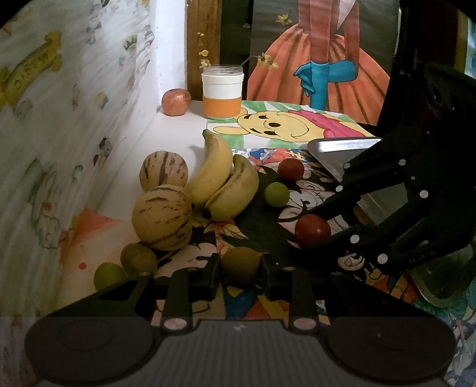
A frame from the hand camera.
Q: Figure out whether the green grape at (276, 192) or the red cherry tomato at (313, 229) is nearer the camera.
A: red cherry tomato
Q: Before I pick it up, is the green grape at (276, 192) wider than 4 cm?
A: No
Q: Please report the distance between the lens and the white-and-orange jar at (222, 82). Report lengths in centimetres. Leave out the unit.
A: 36.7
